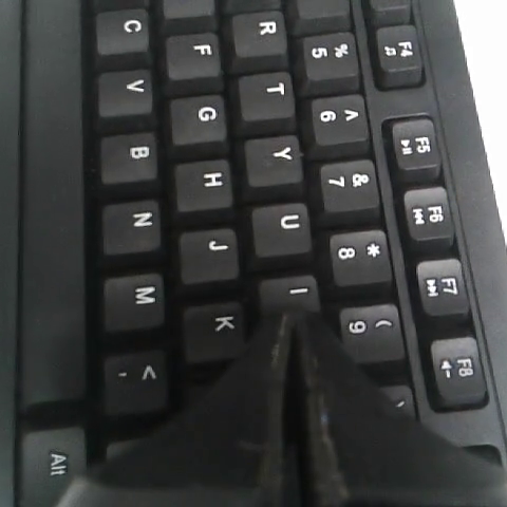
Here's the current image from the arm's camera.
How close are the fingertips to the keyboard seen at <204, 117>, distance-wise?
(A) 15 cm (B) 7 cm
(B)
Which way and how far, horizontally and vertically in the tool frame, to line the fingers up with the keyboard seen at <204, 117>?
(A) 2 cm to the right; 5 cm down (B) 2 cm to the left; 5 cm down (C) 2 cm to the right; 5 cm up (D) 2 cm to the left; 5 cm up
(D)
